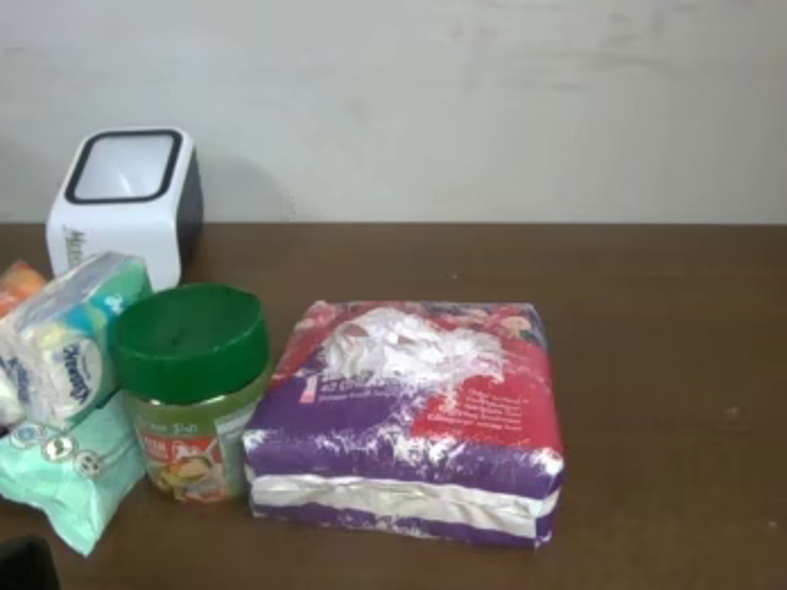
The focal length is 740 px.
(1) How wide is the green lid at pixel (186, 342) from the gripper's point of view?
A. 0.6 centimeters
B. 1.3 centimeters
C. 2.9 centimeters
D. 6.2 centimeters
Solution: D.
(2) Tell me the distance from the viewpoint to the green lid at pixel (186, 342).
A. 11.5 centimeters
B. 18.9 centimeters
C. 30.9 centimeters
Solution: C.
